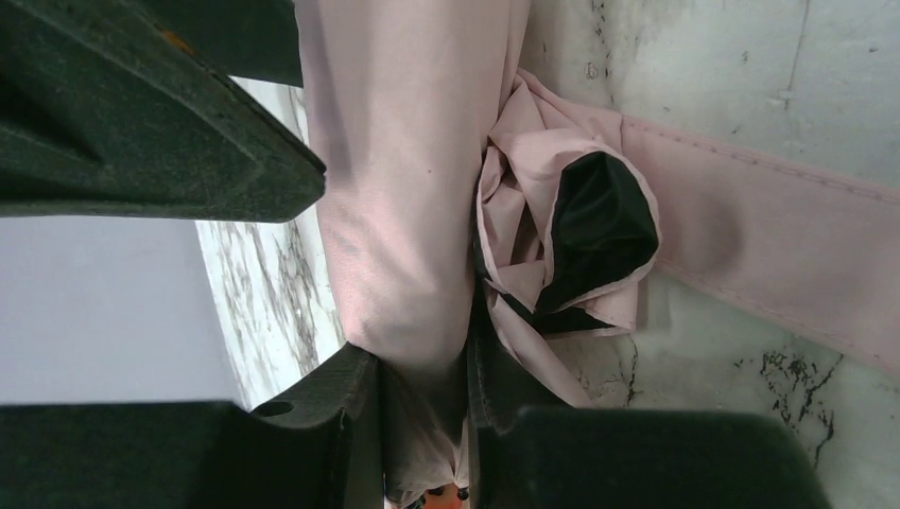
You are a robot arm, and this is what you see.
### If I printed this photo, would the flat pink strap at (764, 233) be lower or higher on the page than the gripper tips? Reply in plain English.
In the photo, the flat pink strap at (764, 233) appears higher than the gripper tips.

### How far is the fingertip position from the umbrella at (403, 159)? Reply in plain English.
Measured from the fingertips, the umbrella at (403, 159) is 0.069 metres away.

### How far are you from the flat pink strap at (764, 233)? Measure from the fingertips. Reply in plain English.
The separation between the fingertips and the flat pink strap at (764, 233) measures 0.094 metres.

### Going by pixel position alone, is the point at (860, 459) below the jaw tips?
Yes.

